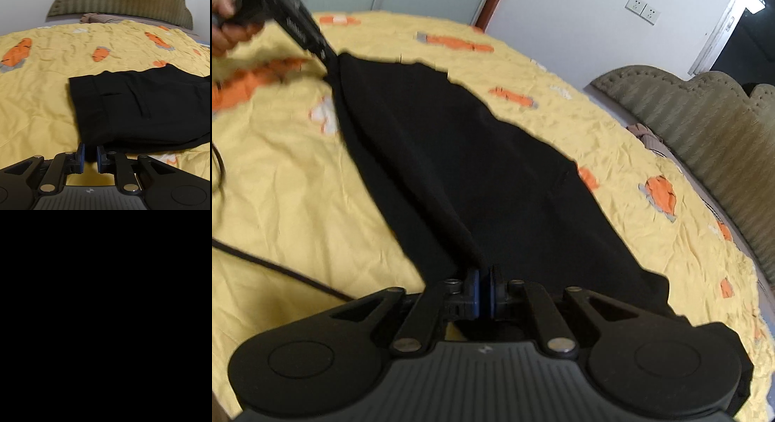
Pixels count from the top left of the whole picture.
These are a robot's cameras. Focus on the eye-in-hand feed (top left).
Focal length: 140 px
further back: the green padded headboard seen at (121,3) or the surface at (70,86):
the green padded headboard seen at (121,3)
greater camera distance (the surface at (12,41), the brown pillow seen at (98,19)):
the brown pillow seen at (98,19)
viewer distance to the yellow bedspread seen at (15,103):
8 inches
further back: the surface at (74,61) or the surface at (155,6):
the surface at (155,6)
